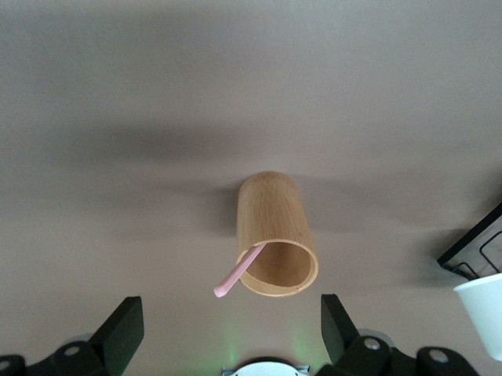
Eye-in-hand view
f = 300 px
distance gripper fingertips→the pale-pink chopstick in inches?
2.3 inches

Would the tool's pointing direction hit within 0.8 inches of the brown cylindrical holder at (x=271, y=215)?
no

What is the depth value of the brown cylindrical holder in inches?
11.9 inches

How far the fingers are from the white cup in inches?
13.5 inches

